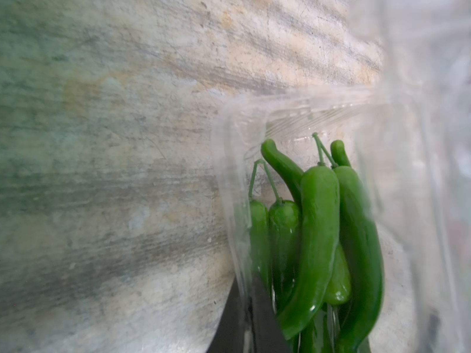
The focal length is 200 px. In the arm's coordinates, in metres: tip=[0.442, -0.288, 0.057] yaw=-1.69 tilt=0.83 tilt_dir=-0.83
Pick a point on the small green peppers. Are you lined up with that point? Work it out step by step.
Small green peppers: pixel (317, 244)
Spot straight below the gripper: (210, 260)
Error right in the picture ≈ 0.017 m
Error up in the picture ≈ 0.019 m
Picture right, in the arm's axes = (cos(yaw), sin(yaw)) = (cos(-1.69), sin(-1.69)) = (-0.119, -0.993)
Picture up, in the arm's axes = (-sin(yaw), cos(yaw)) = (0.993, -0.119)
Move = error right × picture right + error up × picture up = 0.017 × (-0.119, -0.993) + 0.019 × (0.993, -0.119) = (0.017, -0.019) m
New position = tip + move = (0.442, -0.288) + (0.017, -0.019) = (0.459, -0.307) m
Distance to move = √(0.017² + (-0.019)²) = 0.025 m
Lined up (within 0.02 m)? 0.025 ≥ 0.02, so no
